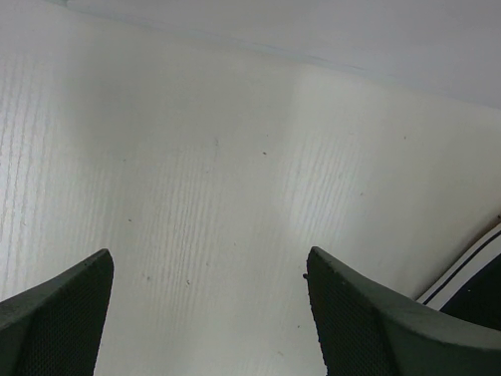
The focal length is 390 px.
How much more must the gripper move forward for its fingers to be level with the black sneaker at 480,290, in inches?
~3.3 inches
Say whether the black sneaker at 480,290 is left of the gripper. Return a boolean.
false
